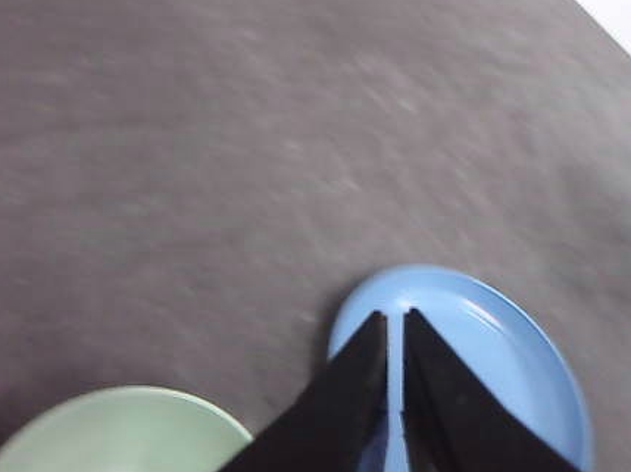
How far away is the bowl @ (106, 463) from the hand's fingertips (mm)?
297mm

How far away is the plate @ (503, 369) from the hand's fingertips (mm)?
425mm

